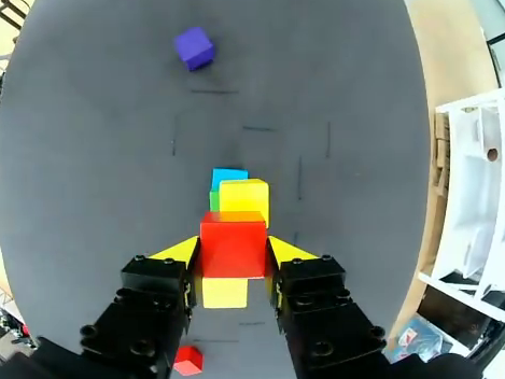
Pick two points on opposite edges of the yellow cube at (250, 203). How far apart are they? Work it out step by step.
Physical size ~ 3.1 cm
Edges: (219, 203), (269, 203)
Apparent size = 269 - 219 = 50 px
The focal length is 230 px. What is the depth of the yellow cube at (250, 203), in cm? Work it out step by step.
Depth = focal length * physical size / apparent size = 230 * 3.1 / 50 = 14.3 cm
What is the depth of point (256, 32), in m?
0.234
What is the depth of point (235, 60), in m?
0.231
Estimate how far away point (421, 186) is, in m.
0.246
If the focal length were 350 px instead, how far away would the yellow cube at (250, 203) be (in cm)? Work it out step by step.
Depth = focal length * physical size / apparent size = 350 * 3.1 / 50 = 21.7 cm
